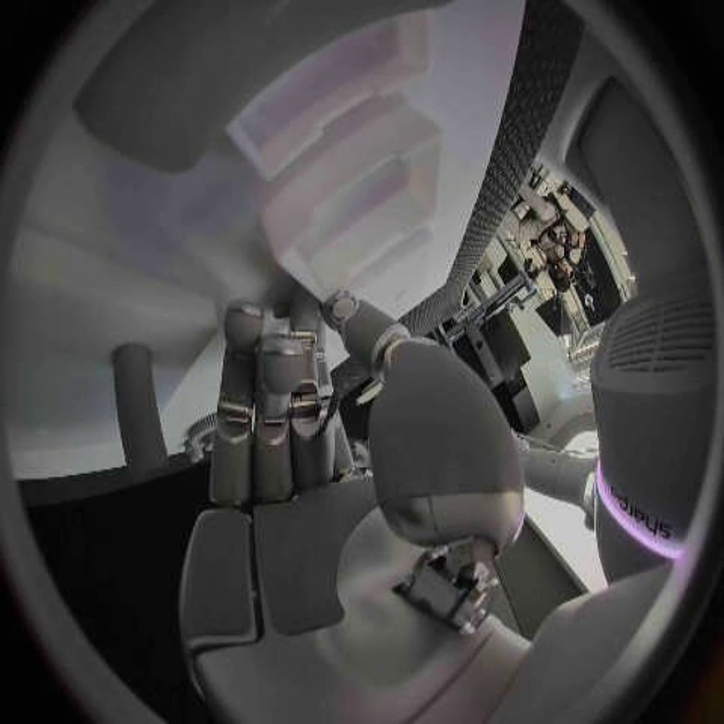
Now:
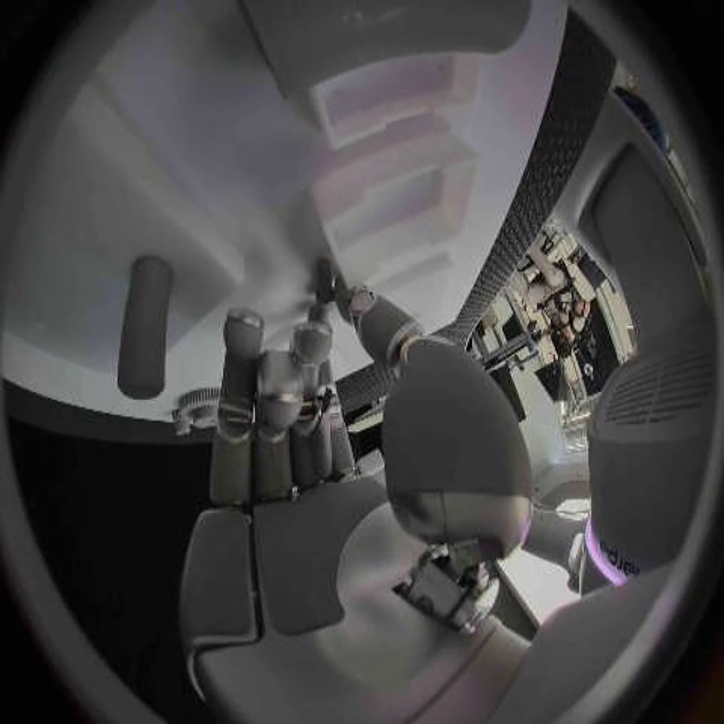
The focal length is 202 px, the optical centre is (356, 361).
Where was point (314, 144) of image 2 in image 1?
[252, 175]
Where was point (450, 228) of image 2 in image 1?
[422, 210]
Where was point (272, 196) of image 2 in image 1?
[224, 241]
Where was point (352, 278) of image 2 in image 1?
[329, 282]
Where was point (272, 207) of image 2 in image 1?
[227, 250]
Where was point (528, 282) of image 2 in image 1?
[519, 220]
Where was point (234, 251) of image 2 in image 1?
[203, 300]
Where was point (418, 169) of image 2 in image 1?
[373, 164]
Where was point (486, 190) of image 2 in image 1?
[459, 155]
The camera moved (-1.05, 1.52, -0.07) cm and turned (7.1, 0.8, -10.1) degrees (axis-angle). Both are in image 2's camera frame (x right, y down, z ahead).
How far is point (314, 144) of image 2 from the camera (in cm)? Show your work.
In image 1: (252, 175)
Lens distortion: too large to triangulate
Depth by eye ≈ 5.4 cm
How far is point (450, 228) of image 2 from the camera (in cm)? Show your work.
In image 1: (422, 210)
Lens distortion: too large to triangulate
Depth by eye ≈ 9.2 cm
